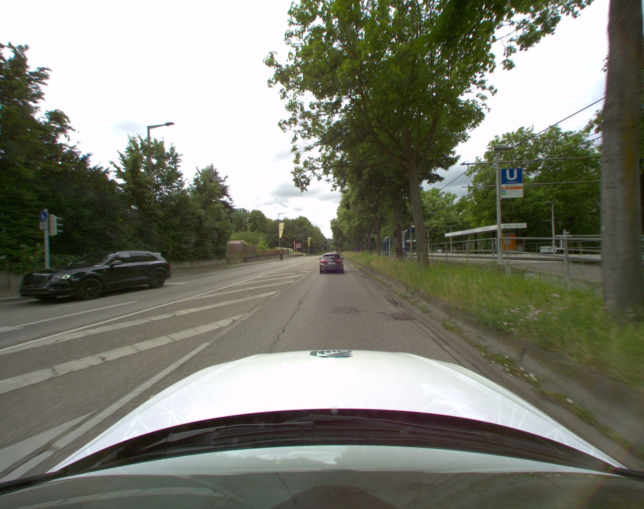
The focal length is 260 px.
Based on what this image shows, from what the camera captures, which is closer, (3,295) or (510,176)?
(510,176)

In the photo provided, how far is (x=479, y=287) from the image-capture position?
5554 millimetres

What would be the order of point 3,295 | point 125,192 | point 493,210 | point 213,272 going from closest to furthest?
point 3,295
point 125,192
point 213,272
point 493,210

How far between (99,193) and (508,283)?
18664 mm

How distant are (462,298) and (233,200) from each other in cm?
3523

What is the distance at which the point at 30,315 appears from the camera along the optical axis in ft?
21.4

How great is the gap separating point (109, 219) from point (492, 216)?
3788 centimetres

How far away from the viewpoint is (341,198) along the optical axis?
73.3 ft

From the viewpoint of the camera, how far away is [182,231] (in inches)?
906

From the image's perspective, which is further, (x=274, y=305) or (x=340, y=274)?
(x=340, y=274)

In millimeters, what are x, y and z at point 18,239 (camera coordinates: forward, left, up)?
(11381, 13060, 650)

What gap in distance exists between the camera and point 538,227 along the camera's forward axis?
2645cm

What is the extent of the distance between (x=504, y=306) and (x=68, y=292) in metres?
12.6

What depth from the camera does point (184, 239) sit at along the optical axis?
73.1ft

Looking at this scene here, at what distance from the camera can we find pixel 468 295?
4754mm

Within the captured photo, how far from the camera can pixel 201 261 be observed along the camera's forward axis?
87.8 feet

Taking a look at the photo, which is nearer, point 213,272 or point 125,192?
point 125,192

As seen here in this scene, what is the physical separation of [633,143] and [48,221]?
19.6 meters

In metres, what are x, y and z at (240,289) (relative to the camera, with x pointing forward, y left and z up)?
(10.76, 3.37, -1.42)

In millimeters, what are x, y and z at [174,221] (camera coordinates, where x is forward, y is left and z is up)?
(20847, 11769, 2568)

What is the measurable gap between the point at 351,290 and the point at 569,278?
22.0 ft

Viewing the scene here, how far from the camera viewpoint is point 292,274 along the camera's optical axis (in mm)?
18089

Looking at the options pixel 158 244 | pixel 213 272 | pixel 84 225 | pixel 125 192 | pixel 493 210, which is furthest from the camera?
pixel 493 210
